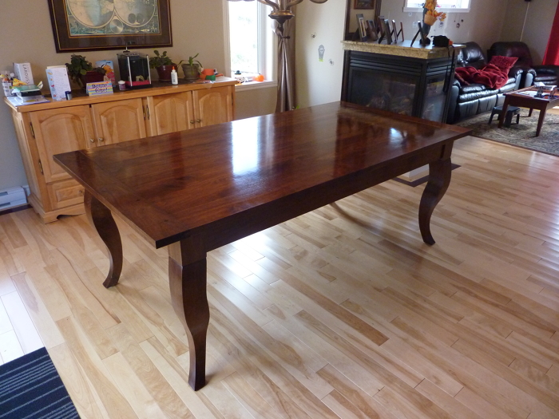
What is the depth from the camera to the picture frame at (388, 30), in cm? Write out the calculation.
Edges: (386, 19), (388, 44)
Physical span across the line of sight: about 23.6 cm
Span in pixels = sqrt((388 - 386)^2 + (44 - 19)^2) = 25 px
Focal length: about 400 px
Depth = focal length * physical span / span in pixels = 400 * 23.6 / 25 = 377.6 cm
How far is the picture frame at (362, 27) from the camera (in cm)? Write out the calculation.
Edges: (359, 13), (363, 41)
Physical span across the line of sight: about 27.6 cm
Span in pixels = sqrt((363 - 359)^2 + (41 - 13)^2) = 28 px
Depth = focal length * physical span / span in pixels = 400 * 27.6 / 28 = 394.3 cm
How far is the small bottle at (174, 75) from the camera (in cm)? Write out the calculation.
Edges: (173, 66), (174, 84)
Physical span across the line of sight: about 15.4 cm
Span in pixels = sqrt((174 - 173)^2 + (84 - 66)^2) = 18 px
Depth = focal length * physical span / span in pixels = 400 * 15.4 / 18 = 342.2 cm
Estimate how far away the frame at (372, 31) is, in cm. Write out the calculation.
Edges: (370, 19), (373, 41)
Physical span across the line of sight: about 22.9 cm
Span in pixels = sqrt((373 - 370)^2 + (41 - 19)^2) = 22 px
Depth = focal length * physical span / span in pixels = 400 * 22.9 / 22 = 416.4 cm
